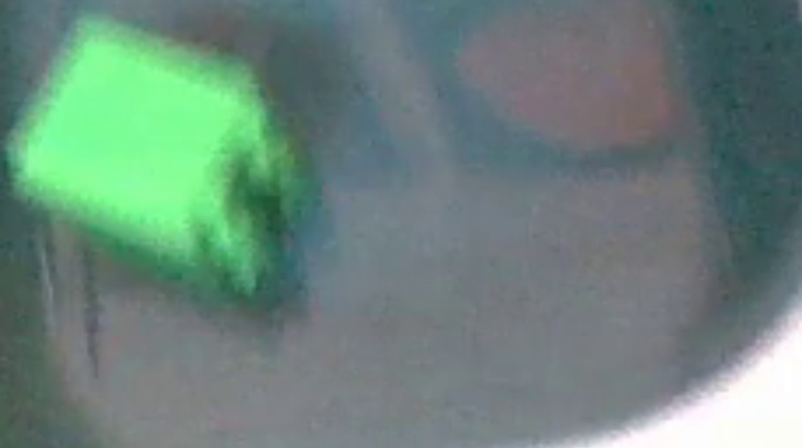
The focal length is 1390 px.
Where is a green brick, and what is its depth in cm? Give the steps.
Pixel: (148, 138)
Edges: (42, 90), (292, 208)
Apparent size = √((292 − 42)² + (208 − 90)²) = 276 px
Physical size ≈ 5.2 cm
Distance = focal length × physical size ÷ apparent size = 1390 × 5.2 ÷ 276 = 26.2 cm
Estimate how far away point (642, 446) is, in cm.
24.9
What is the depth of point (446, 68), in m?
0.28
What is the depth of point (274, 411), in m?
0.26
